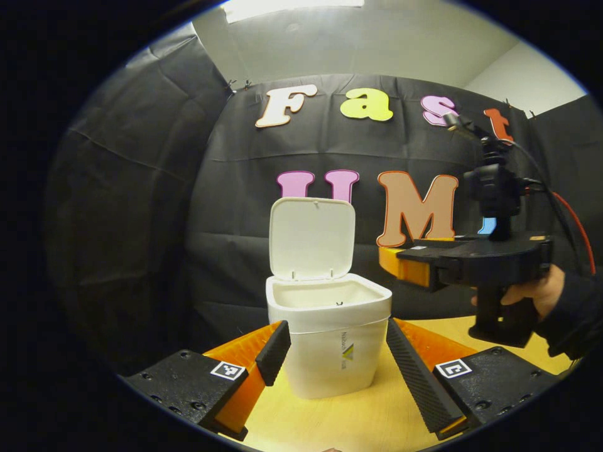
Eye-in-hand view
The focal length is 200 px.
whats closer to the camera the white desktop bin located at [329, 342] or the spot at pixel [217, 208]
the white desktop bin located at [329, 342]
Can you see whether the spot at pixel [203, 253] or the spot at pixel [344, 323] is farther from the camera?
the spot at pixel [203, 253]
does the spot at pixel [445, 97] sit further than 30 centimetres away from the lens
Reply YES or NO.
YES
